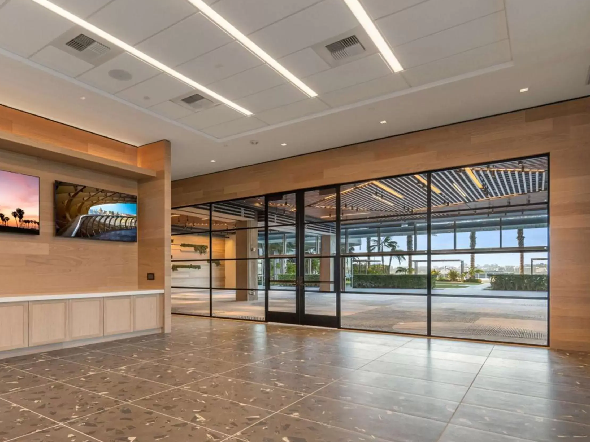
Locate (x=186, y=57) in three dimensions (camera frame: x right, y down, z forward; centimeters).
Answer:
(-140, -211, 520)

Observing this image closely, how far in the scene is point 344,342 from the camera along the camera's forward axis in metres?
7.44

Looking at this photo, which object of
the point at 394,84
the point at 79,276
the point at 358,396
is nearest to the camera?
the point at 358,396

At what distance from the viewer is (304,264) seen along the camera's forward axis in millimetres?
9712

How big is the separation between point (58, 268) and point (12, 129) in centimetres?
248

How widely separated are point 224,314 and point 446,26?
860 centimetres

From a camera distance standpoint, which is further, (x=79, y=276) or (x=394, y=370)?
(x=79, y=276)

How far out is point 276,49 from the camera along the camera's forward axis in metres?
5.14

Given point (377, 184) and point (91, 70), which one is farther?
point (377, 184)

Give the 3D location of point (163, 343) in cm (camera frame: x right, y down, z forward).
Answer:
(-229, 212, 706)

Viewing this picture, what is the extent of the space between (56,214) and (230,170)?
4770 millimetres

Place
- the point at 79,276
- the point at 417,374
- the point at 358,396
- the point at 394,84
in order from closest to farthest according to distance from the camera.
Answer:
1. the point at 358,396
2. the point at 417,374
3. the point at 394,84
4. the point at 79,276

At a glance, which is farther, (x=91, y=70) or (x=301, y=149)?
(x=301, y=149)

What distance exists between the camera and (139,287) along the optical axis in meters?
8.24

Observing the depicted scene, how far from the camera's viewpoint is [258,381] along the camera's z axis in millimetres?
4826

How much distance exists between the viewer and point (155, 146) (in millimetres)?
8546

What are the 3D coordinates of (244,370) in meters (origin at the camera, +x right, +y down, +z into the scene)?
(-0.65, 1.89, 5.29)

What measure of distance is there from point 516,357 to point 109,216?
24.1ft

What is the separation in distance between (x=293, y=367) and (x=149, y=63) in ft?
14.5

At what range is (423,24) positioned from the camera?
4788mm

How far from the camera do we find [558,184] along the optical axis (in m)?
7.13

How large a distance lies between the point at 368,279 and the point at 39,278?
6.47 m

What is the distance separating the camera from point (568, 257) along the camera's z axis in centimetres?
703
